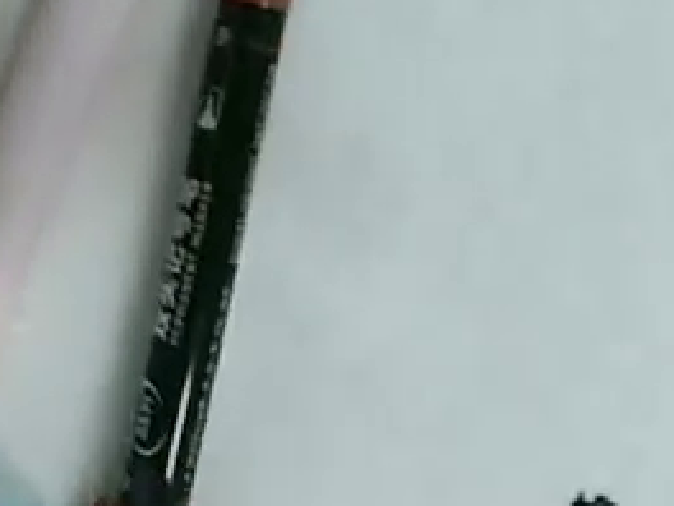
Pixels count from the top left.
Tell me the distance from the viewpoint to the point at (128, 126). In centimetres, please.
That's 17.1 cm.
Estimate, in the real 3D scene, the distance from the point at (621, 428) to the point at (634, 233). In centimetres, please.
approx 3.2 cm
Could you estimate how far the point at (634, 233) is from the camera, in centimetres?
The point at (634, 233) sits about 18.6 cm away.
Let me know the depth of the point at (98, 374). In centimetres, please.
The depth is 17.5 cm.
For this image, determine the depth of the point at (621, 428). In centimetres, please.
19.1 cm from the camera.
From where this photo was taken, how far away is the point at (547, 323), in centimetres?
About 18.6 cm.
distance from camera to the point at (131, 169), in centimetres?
Roughly 17.2 cm from the viewpoint.
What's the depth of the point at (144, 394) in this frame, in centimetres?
17.2 cm.
